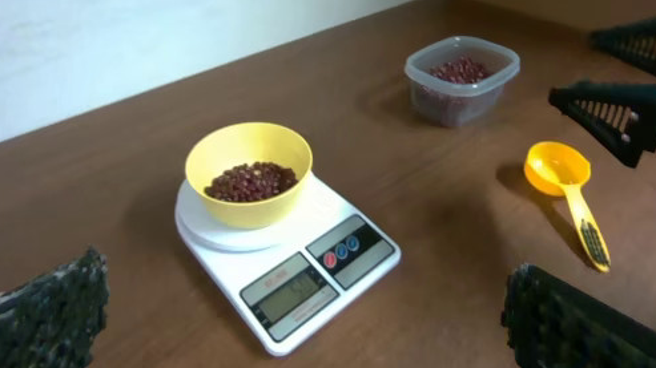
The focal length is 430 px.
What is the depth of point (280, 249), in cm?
40.1
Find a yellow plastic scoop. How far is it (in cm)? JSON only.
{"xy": [556, 164], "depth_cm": 49.6}
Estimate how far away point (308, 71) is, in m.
0.744
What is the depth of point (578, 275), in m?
0.403
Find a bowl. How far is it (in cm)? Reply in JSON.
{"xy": [242, 144], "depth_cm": 46.0}
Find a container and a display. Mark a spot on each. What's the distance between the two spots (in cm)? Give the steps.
Container: at (450, 104), depth ≈ 56.5 cm
Display: at (296, 291), depth ≈ 37.1 cm
Offset in the image plane ≈ 26.1 cm
Depth offset = 56.5 − 37.1 = 19.4 cm
Distance = √(offset in the image plane² + depth offset²) = √(26.1² + 19.4²) = 32.5 cm
